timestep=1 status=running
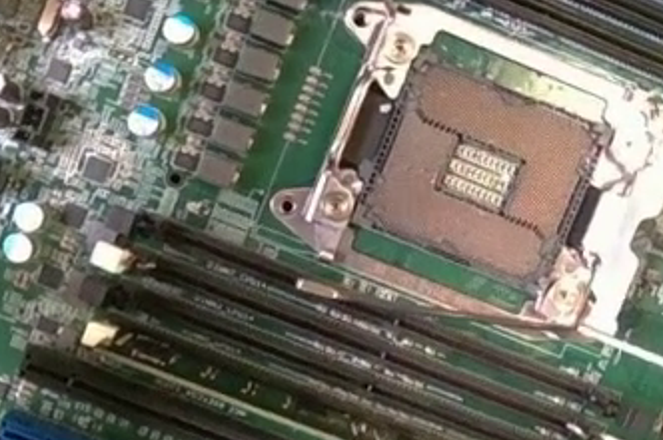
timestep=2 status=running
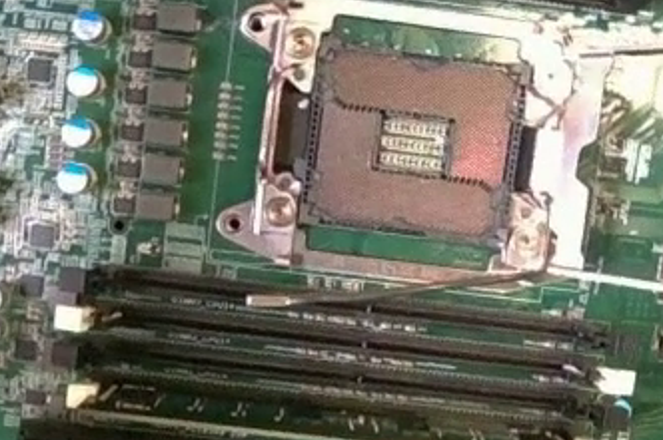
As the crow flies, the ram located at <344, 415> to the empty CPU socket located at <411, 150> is 7.6 cm.
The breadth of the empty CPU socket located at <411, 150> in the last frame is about 5.6 cm.
